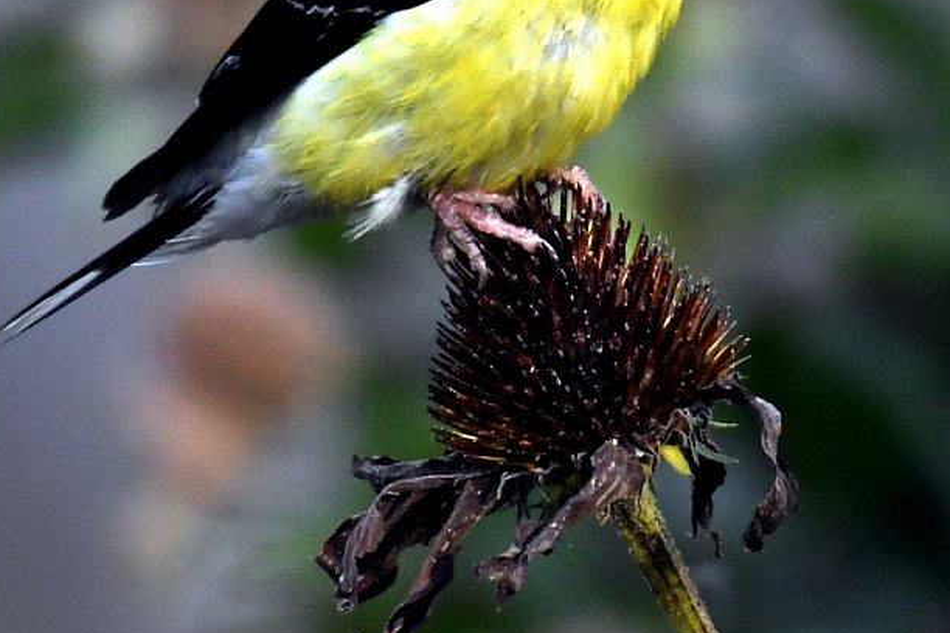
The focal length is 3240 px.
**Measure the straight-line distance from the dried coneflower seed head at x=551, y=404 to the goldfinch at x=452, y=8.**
The dried coneflower seed head at x=551, y=404 and the goldfinch at x=452, y=8 sit about 97 millimeters from each other.

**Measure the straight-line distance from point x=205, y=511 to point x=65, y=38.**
Point x=205, y=511 and point x=65, y=38 sit about 99 millimeters from each other.

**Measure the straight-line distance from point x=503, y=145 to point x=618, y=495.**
Point x=503, y=145 and point x=618, y=495 sit about 109 millimeters from each other.

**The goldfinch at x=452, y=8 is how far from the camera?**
The camera is separated from the goldfinch at x=452, y=8 by 450 millimeters.

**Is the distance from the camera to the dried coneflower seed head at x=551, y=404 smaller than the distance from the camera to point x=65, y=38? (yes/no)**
Yes

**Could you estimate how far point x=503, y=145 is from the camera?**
From the viewpoint of this photo, point x=503, y=145 is 448 millimeters away.

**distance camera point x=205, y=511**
Along the camera's viewing axis, point x=205, y=511 is 572 millimeters out.

